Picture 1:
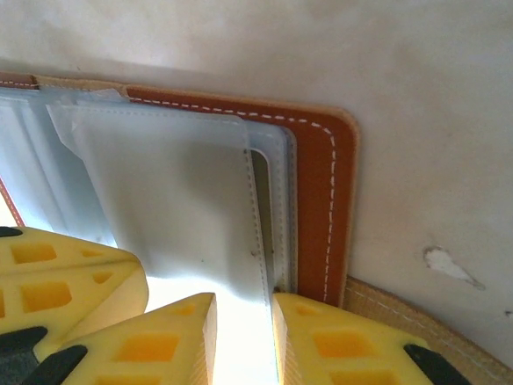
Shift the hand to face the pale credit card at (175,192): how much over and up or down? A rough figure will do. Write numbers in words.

Left nineteen millimetres / up thirty millimetres

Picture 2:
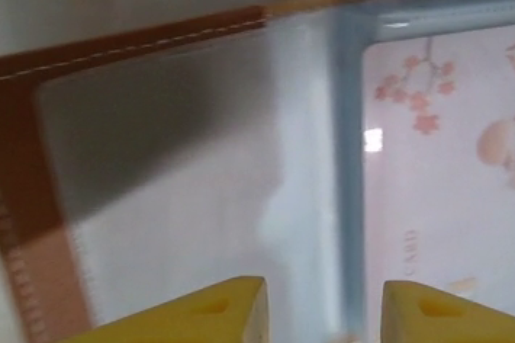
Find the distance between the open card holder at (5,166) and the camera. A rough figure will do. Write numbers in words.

One hundred nineteen millimetres

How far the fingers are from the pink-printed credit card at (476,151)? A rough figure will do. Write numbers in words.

Sixty-three millimetres

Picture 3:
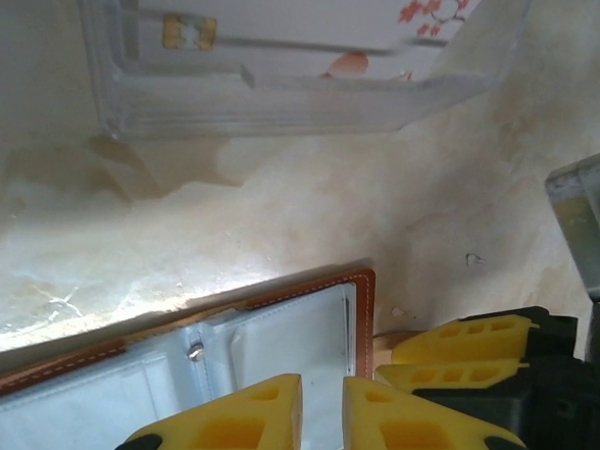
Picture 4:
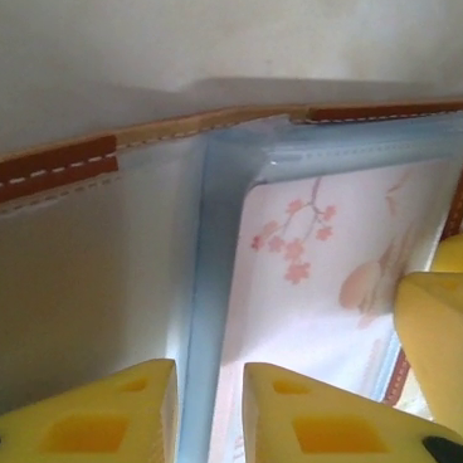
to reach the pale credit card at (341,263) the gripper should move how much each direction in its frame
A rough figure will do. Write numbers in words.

Right twenty-eight millimetres / up thirteen millimetres / forward twenty-two millimetres

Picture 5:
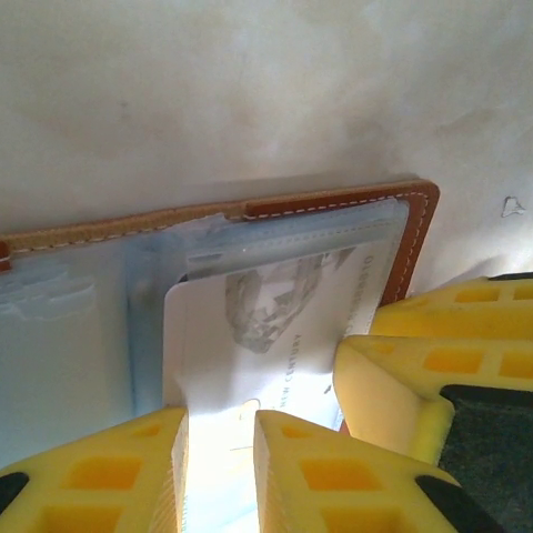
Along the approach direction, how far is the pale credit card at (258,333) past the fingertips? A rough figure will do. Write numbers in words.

Eight millimetres

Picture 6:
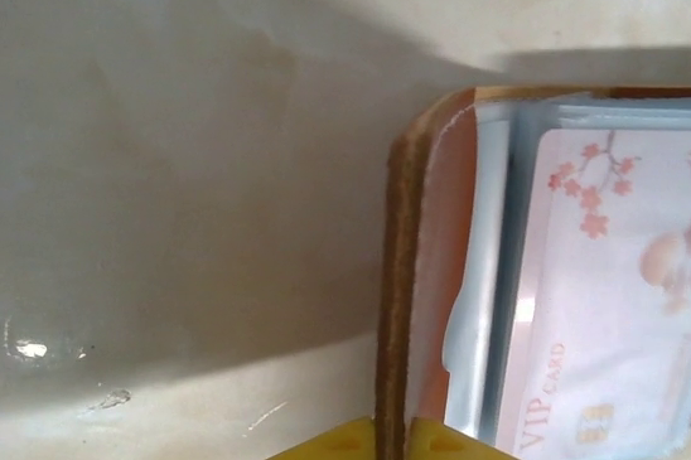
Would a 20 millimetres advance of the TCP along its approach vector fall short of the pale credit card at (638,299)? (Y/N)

Y

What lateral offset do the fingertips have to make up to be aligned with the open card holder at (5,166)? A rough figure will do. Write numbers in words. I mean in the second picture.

Left sixty-eight millimetres

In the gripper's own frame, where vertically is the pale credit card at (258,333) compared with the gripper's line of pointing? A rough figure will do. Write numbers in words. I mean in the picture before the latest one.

Up nineteen millimetres

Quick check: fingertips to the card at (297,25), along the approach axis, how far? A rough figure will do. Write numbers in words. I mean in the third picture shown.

Thirty-nine millimetres

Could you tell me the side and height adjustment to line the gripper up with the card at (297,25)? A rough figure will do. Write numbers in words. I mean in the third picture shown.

Left six millimetres / up seventy-eight millimetres

